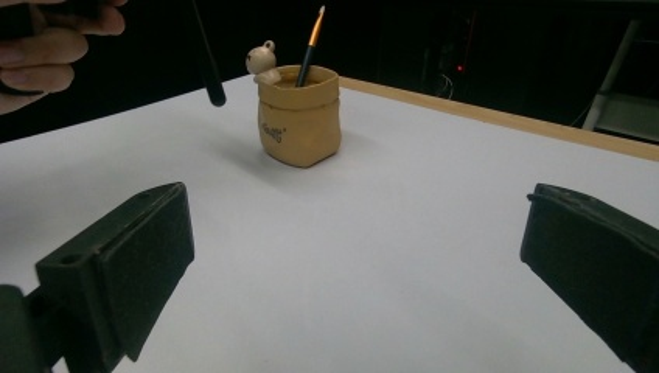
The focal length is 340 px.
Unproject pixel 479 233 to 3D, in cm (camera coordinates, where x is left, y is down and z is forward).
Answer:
(-10.5, 3.3, 23.4)

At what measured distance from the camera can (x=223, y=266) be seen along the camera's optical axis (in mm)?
218

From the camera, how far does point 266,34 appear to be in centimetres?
134.9

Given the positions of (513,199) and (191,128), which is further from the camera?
(191,128)

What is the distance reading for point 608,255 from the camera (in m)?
0.06

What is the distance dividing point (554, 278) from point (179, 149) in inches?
14.18

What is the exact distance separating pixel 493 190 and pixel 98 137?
42.5 cm

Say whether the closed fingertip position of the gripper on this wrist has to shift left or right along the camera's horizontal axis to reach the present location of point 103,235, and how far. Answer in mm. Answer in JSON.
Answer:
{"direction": "left", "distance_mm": 51}

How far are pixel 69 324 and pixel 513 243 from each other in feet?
0.78

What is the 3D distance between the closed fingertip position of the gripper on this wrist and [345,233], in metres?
0.13

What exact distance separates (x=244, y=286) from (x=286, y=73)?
21.2 centimetres

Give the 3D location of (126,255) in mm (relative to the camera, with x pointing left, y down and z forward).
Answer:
(38, 13, 64)

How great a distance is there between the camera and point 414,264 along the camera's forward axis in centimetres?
21.3

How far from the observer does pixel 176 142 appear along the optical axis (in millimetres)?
378

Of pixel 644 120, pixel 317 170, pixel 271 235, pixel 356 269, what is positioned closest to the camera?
pixel 356 269

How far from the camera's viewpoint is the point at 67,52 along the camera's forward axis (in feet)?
0.75

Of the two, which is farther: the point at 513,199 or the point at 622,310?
the point at 513,199

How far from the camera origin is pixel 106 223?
0.223 feet

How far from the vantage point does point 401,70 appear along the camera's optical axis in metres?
1.50

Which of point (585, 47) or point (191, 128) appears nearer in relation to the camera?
point (191, 128)

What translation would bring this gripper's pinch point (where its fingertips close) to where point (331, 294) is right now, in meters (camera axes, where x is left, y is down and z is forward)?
(0.007, 0.057, 0.084)

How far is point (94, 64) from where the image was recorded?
87.9 cm

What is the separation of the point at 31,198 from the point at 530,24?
167.1cm

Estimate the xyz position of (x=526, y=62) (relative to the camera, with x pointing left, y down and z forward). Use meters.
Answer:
(-0.827, -0.517, 1.405)

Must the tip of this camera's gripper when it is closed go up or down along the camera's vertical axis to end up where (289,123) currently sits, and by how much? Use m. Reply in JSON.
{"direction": "up", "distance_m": 0.062}

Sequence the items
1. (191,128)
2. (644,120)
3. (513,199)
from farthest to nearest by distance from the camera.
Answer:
(644,120), (191,128), (513,199)

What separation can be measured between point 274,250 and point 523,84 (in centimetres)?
155.7
